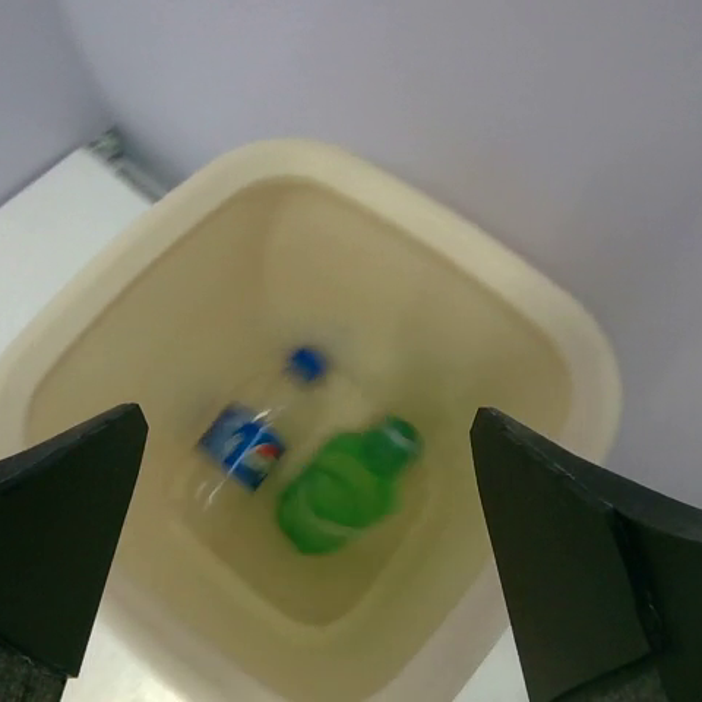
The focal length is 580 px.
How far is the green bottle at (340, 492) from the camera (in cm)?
42.5
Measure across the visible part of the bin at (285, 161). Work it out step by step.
Physical size ≈ 20.6 cm
Edges: (136, 650), (460, 218)
Size in the image = √((460 − 136)² + (650 − 218)²) = 540 px
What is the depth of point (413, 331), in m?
0.323
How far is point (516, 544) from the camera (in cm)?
11.4
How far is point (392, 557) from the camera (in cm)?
43.8
